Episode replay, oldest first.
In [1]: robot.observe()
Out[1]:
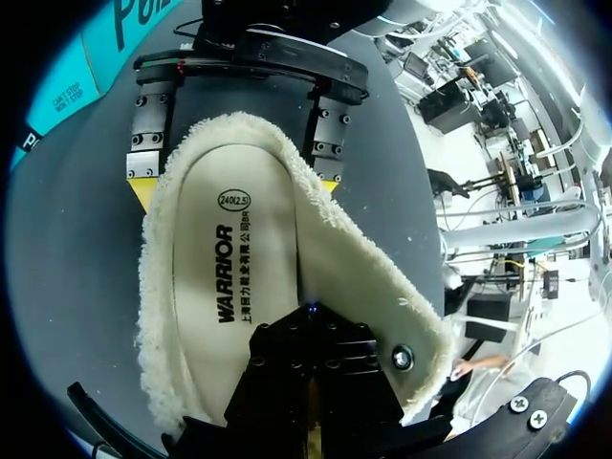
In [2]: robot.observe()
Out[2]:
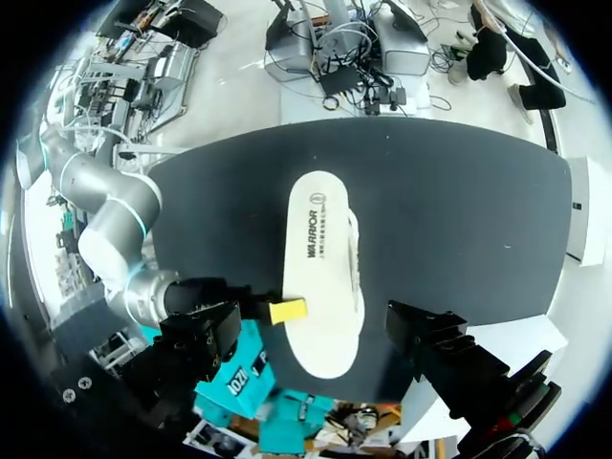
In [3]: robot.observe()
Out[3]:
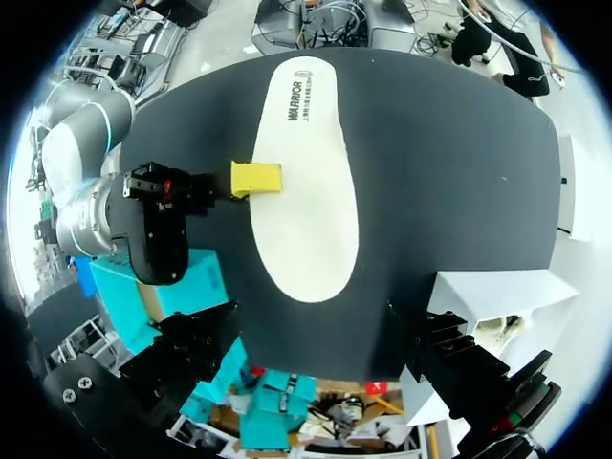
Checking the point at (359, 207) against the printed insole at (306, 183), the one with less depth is the printed insole at (306, 183).
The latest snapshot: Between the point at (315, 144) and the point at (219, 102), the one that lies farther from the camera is the point at (219, 102).
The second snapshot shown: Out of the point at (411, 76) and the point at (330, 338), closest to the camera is the point at (330, 338).
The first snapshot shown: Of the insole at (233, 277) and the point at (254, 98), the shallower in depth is the insole at (233, 277).
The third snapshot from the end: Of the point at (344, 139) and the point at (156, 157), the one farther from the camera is the point at (344, 139).
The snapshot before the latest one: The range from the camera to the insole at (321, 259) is 0.213 metres.
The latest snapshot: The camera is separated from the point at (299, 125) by 0.153 metres.
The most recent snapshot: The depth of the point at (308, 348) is 0.377 metres.
